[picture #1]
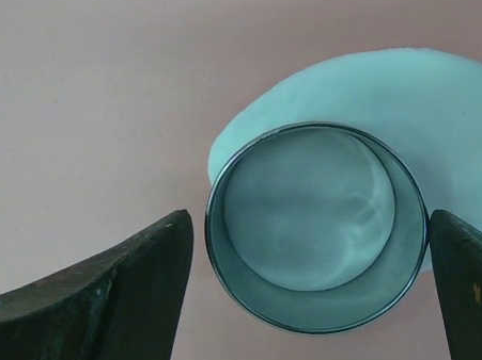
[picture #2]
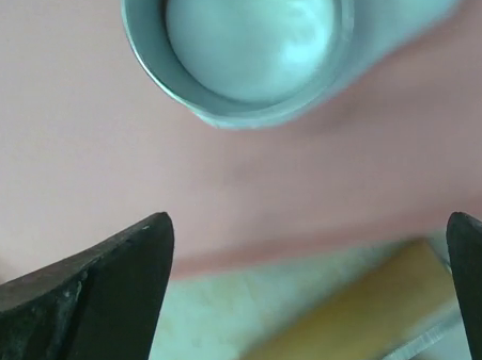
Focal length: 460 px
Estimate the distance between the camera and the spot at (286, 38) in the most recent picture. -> 17.0cm
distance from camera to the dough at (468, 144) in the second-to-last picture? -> 16.0cm
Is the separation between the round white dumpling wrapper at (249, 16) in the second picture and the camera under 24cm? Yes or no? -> yes
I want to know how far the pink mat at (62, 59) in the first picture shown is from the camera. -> 17.9cm
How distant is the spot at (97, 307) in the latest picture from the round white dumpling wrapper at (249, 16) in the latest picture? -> 11.5cm
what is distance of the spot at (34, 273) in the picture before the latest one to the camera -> 19.1cm
